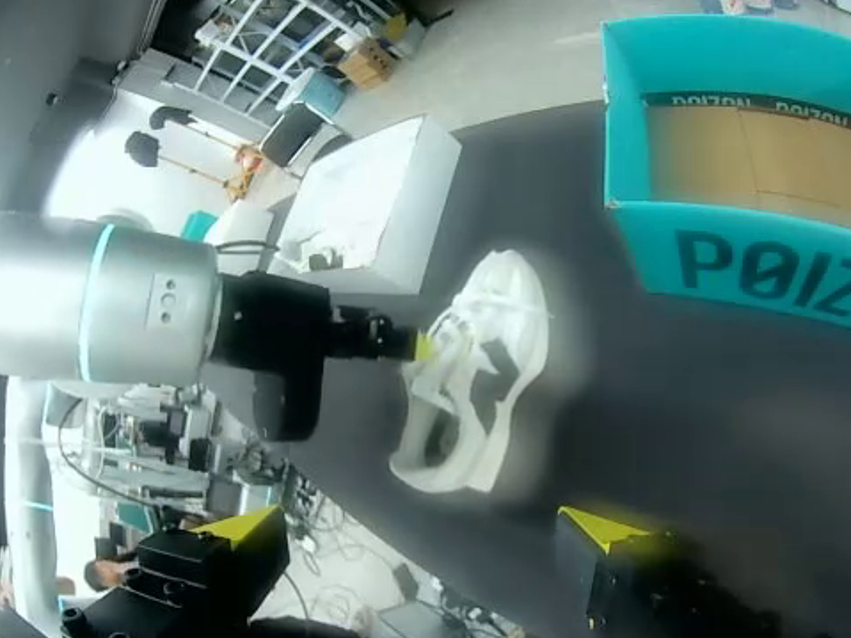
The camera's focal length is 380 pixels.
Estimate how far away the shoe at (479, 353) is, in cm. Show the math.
Real span ≈ 27.6 cm
Edges: (422, 489), (520, 256)
Span in pixels = √((520 - 422)² + (489 - 256)²) = 253 px
Distance = focal length · real span / span in pixels = 380 · 27.6 / 253 = 41.5 cm
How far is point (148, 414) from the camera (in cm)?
298.9
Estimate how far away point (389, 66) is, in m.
2.398
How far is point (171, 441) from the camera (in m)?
3.243
